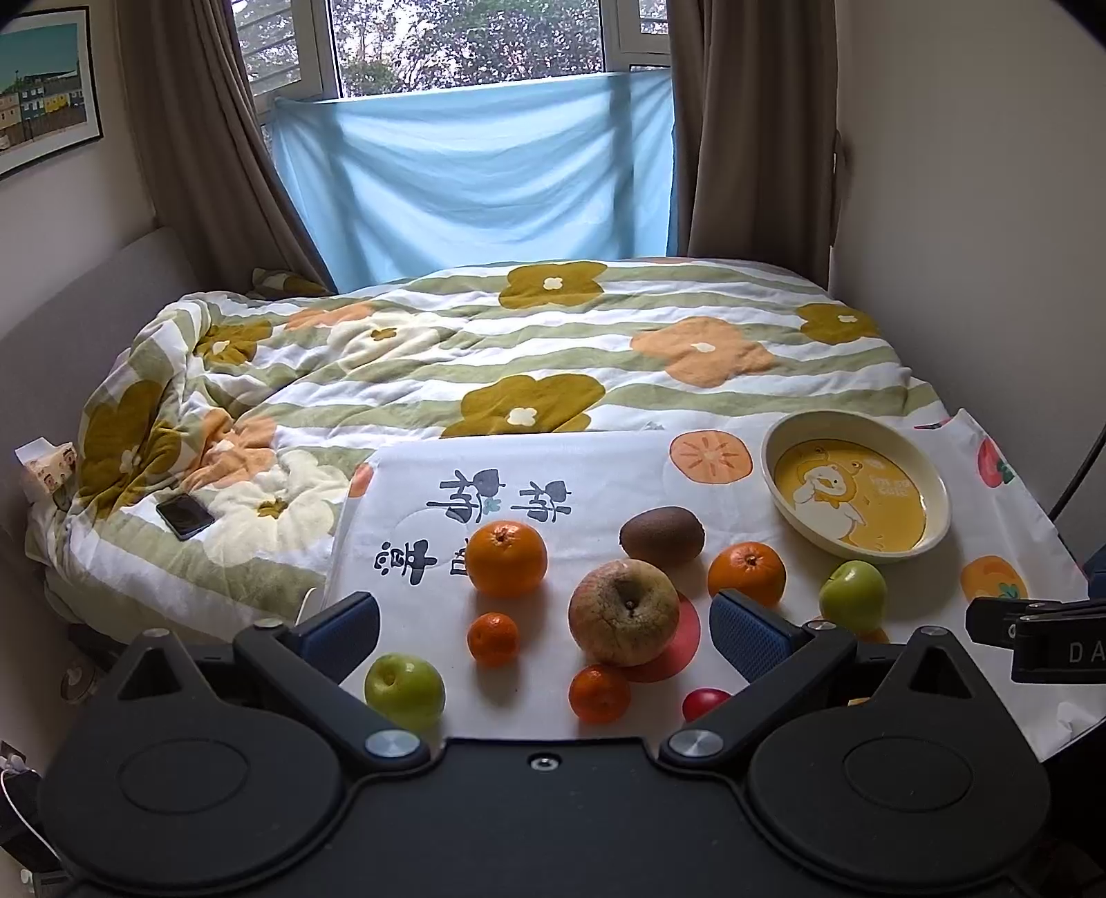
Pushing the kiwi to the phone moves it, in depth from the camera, farther
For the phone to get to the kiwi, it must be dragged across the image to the right.
